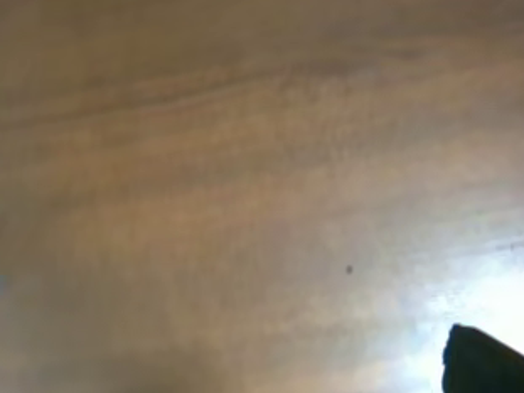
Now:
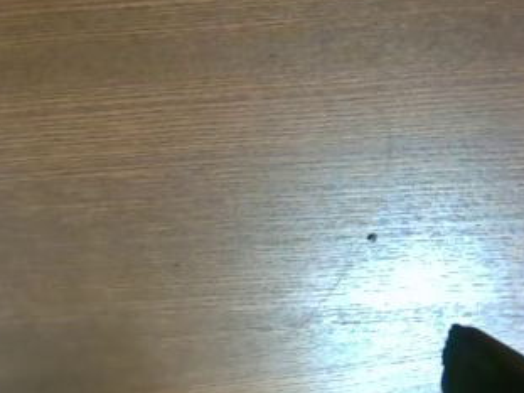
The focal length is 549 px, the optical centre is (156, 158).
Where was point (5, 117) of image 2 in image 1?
[111, 219]
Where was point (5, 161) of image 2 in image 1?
[113, 245]
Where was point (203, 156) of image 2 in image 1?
[230, 229]
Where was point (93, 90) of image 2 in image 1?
[160, 197]
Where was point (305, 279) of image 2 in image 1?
[311, 304]
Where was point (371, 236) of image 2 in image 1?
[349, 269]
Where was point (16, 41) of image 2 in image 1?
[114, 175]
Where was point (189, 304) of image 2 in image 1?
[236, 328]
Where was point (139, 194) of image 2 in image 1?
[194, 258]
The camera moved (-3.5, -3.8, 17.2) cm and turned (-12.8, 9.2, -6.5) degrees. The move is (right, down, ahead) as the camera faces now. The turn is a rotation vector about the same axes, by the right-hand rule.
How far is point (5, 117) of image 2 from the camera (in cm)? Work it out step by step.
Same point in image 1: (111, 219)
Lens distortion: small
Corrected for the turn = (111, 219) rotated by (12.8, -9.2, 6.5) degrees = (20, 85)
Shift in y = 85 - 117 = -32 px
Pixels from centre = 85 - 158 = -73 px
Depth = (focal length * move down - pixels from centre * move ahead) / shift = (549 * (-3.8) - (-73) * 17.2) / (-32) = (-2086.2 - (-1255.6)) / (-32) = -830.6 / (-32) = 26.0 cm
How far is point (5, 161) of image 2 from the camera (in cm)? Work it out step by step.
Same point in image 1: (113, 245)
Lens distortion: small
Corrected for the turn = (113, 245) rotated by (12.8, -9.2, 6.5) degrees = (20, 112)
Shift in y = 112 - 161 = -49 px
Pixels from centre = 112 - 158 = -46 px
Depth = (focal length * move down - pixels from centre * move ahead) / shift = (549 * (-3.8) - (-46) * 17.2) / (-49) = (-2086.2 - (-791.2)) / (-49) = -1295 / (-49) = 26.4 cm
